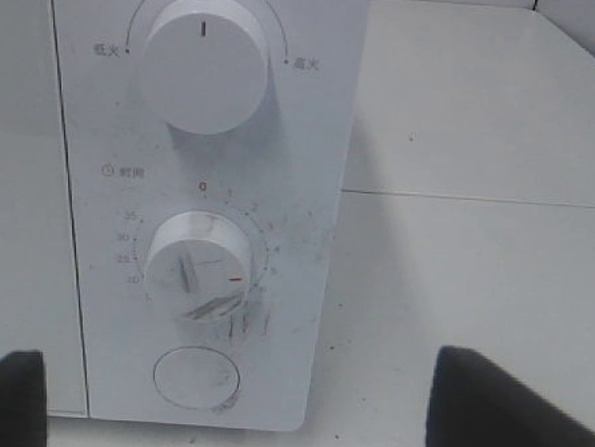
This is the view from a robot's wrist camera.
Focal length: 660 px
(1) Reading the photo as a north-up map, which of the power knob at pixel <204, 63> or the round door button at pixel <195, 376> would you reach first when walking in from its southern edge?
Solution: the round door button
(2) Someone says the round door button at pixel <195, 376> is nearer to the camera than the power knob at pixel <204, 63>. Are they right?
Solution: no
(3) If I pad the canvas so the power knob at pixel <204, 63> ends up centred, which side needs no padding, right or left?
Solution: right
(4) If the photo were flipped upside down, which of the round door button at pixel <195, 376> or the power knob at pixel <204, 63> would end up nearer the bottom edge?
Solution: the power knob
